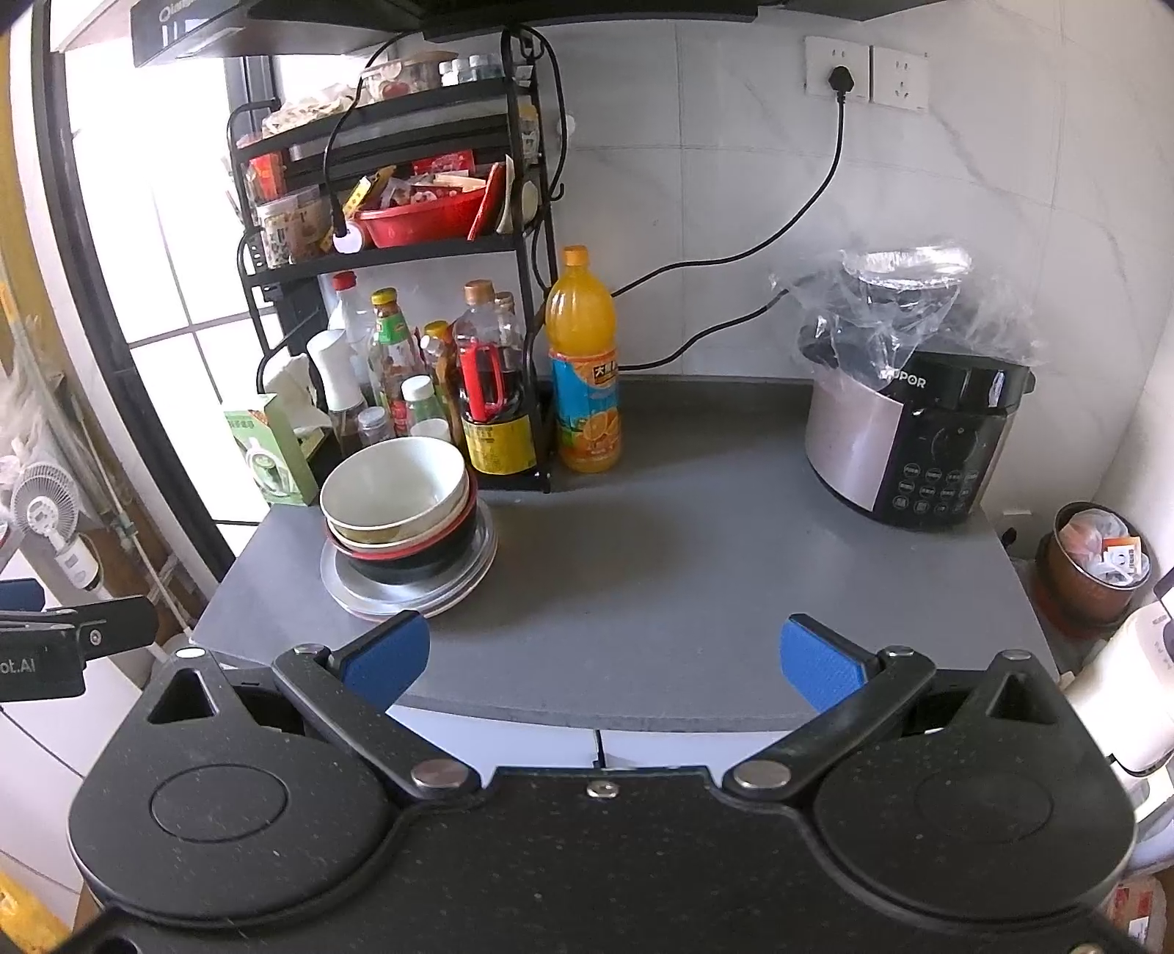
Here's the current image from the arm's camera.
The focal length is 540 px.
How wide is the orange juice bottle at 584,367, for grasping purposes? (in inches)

About 2.9 inches.

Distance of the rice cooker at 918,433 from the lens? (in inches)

About 18.6 inches.

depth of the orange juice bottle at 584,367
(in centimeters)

About 59.6 centimeters.

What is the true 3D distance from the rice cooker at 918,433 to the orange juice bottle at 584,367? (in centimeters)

About 36.4 centimeters.

